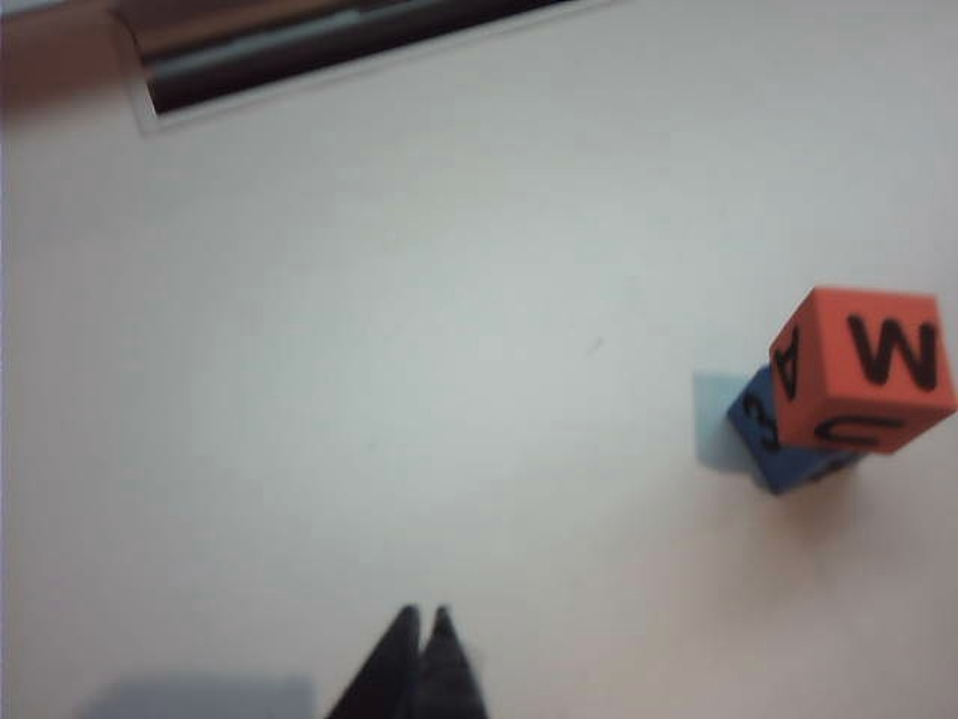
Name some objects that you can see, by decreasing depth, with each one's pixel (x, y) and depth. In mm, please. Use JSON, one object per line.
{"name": "blue letter cube", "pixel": [783, 468], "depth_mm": 328}
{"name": "red letter cube", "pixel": [852, 369], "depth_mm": 265}

